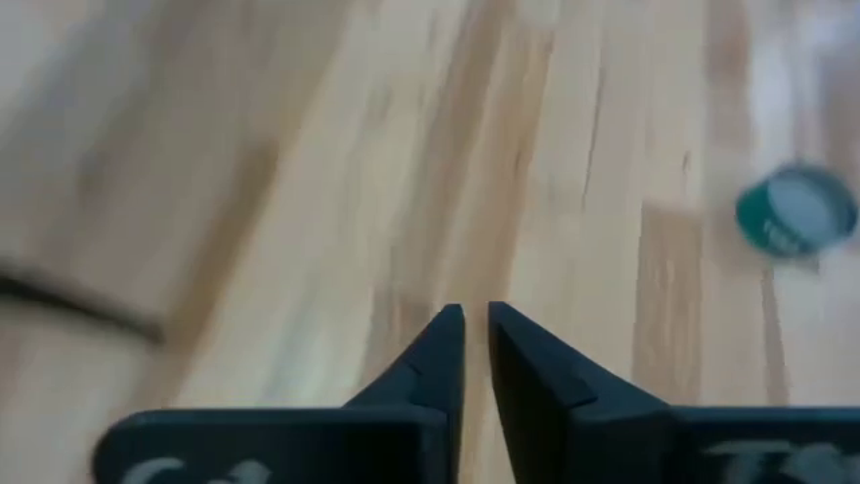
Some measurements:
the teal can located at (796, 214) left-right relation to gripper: right
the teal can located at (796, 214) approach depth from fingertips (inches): 7.7
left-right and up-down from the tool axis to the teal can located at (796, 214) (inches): 9.6 to the right, 1.0 down
